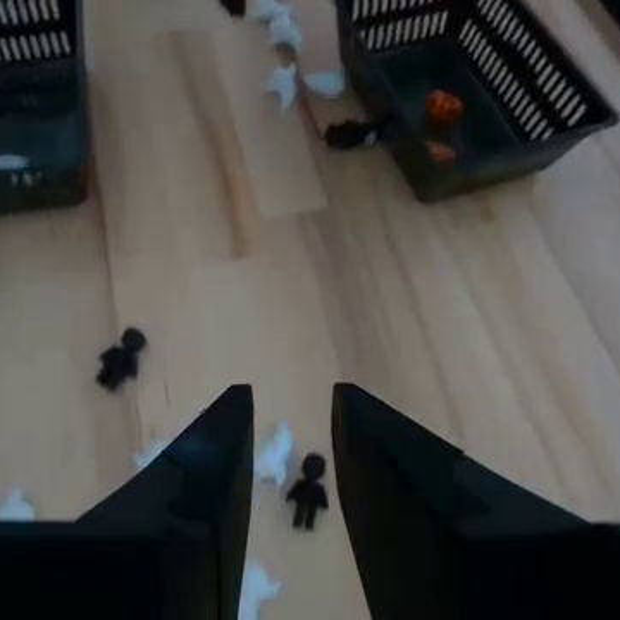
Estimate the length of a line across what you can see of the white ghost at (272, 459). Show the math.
Actual size ≈ 3.0 cm
Opposite edges: (268, 480), (281, 423)
Size in pixels = √((281 - 268)² + (480 - 423)²) = 58 px
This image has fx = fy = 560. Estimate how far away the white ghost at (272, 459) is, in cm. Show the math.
Depth = focal length · actual size / size in pixels = 560 · 3.0 / 58 = 29.0 cm
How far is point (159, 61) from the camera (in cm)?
40.1
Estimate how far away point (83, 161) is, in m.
0.31
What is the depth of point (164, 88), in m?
0.39
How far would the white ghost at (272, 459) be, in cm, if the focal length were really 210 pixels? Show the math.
Depth = focal length · actual size / size in pixels = 210 · 3.0 / 58 = 10.9 cm
